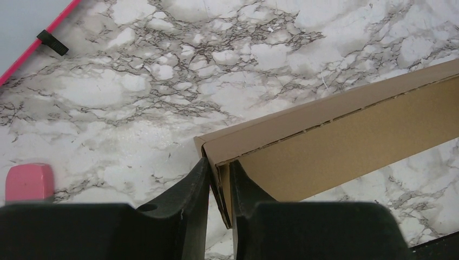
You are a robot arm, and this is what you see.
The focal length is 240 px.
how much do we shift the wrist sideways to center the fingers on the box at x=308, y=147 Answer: Roughly 6.7cm to the right for the box.
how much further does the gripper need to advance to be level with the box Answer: Something like 2.6cm.
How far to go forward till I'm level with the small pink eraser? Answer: 5.3cm from the fingertips.
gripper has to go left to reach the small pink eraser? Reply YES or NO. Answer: YES
